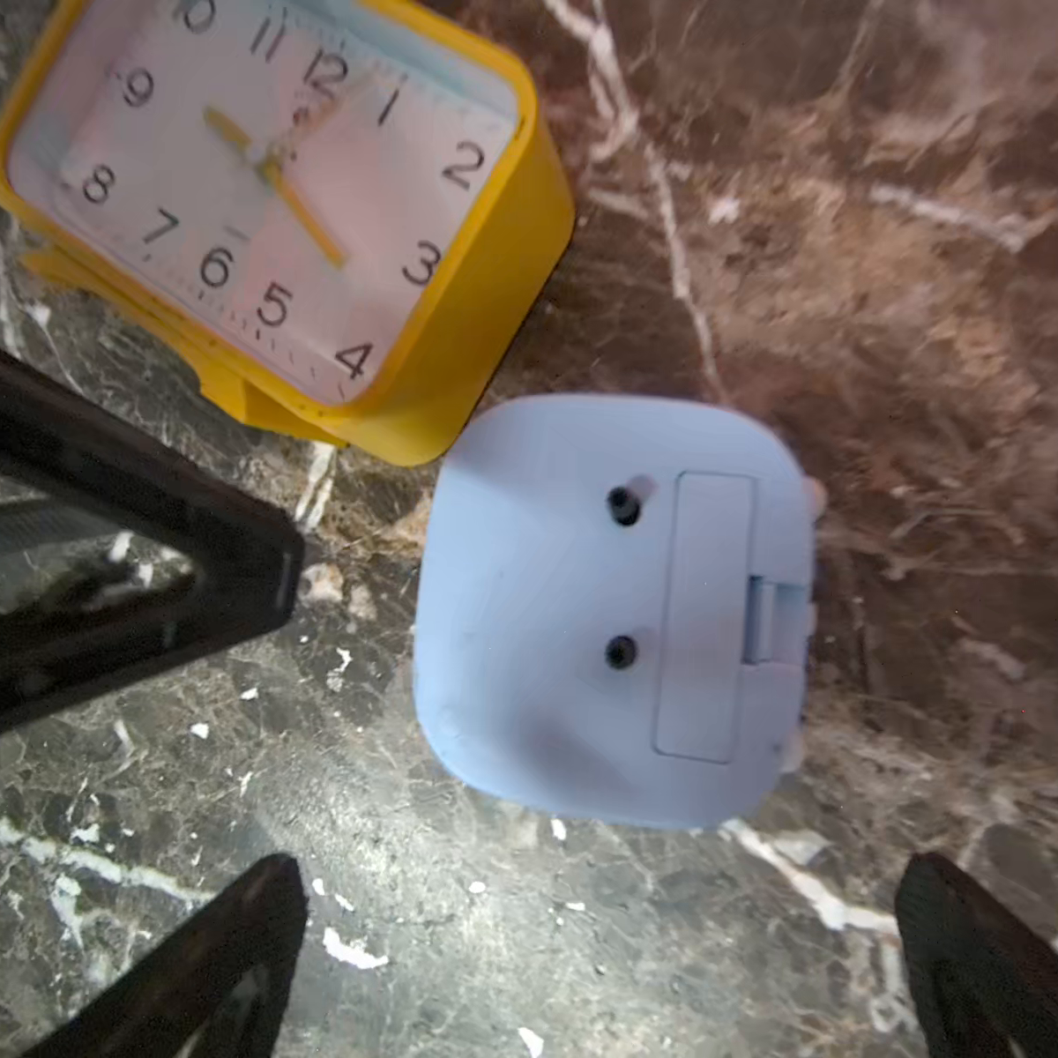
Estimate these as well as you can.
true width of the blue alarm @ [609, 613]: 8.6 centimeters
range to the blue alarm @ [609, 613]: 12.7 centimeters
